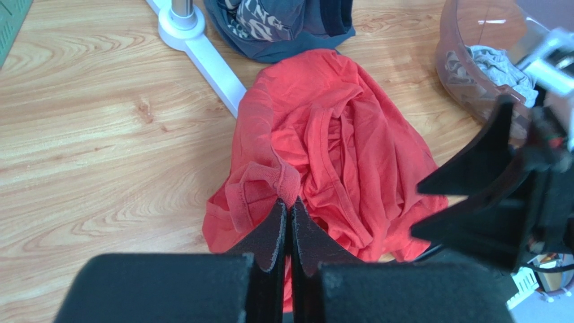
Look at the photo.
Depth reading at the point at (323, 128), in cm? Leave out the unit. 34.1
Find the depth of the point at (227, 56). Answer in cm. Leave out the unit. 40.0
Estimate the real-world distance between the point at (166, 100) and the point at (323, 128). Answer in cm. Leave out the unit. 20.0
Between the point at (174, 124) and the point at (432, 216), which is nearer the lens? point at (432, 216)
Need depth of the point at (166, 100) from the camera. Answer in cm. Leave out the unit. 36.4
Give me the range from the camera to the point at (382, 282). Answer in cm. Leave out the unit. 3.1
